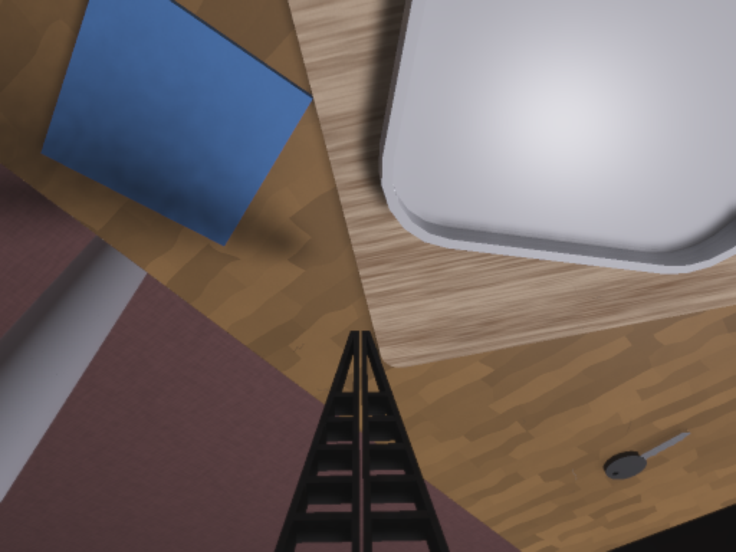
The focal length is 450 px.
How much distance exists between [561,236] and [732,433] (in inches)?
8.49

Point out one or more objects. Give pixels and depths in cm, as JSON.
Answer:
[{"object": "tray", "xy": [567, 130], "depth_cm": 16.5}, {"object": "key", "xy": [638, 459], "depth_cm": 29.1}, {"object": "tile", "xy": [171, 114], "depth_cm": 15.5}]

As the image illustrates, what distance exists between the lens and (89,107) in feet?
0.50

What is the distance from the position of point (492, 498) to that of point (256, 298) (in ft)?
0.75

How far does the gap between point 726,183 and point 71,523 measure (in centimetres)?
190.2

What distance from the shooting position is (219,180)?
0.554 feet

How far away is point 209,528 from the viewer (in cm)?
152.7

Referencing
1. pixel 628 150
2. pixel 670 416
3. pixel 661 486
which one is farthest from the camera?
pixel 661 486

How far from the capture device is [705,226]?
0.19 meters

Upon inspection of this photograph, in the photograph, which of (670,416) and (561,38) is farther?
(670,416)

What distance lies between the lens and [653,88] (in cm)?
15.9

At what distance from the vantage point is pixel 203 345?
3.515 ft

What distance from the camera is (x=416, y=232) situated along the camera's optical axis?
0.17 metres

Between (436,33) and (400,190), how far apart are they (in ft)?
0.18

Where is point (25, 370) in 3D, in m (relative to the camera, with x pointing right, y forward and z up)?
(-0.343, 0.446, -0.094)

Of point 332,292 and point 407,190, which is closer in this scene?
point 407,190

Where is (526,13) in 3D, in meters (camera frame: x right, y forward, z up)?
(0.051, 0.143, 0.084)

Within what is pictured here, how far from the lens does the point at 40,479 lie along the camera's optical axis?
4.339ft
